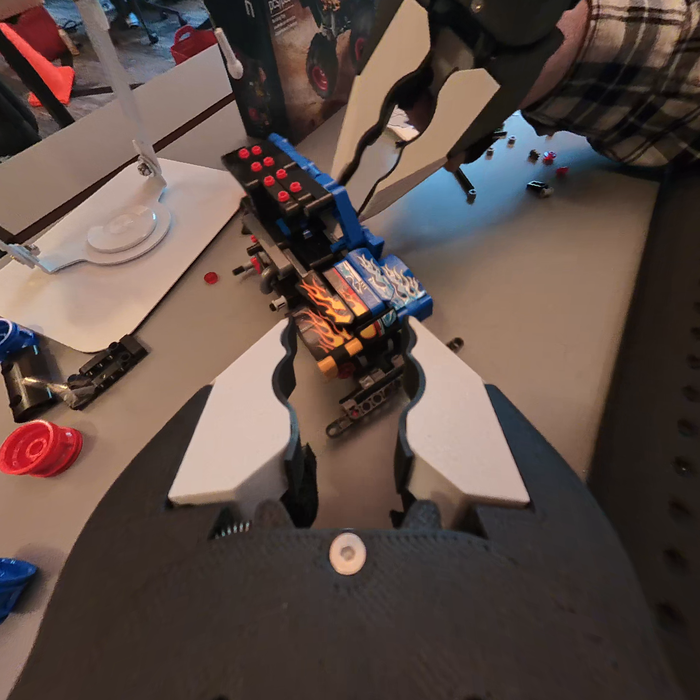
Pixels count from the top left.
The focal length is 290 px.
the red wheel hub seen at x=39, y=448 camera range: 17.7 centimetres
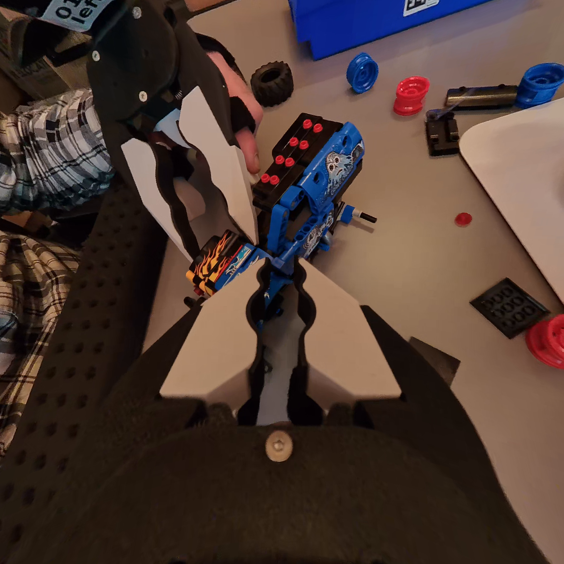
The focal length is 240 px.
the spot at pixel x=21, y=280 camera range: 26.0 centimetres
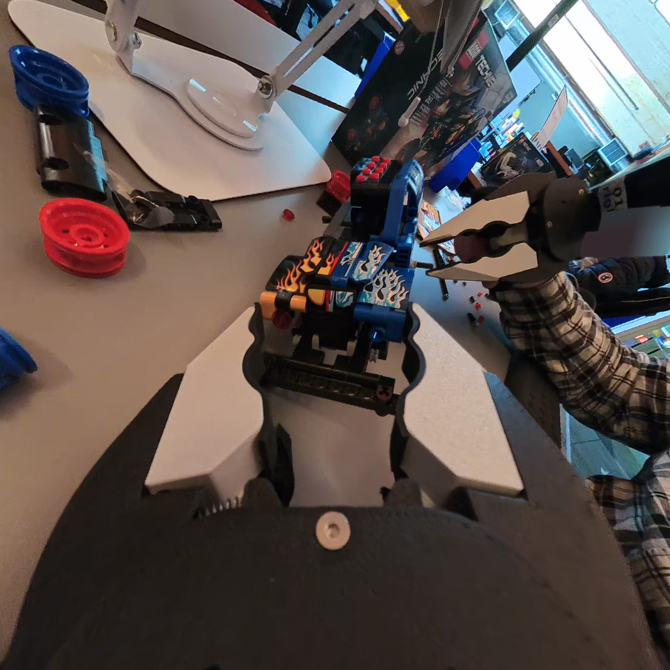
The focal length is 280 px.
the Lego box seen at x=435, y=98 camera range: 33.7 centimetres
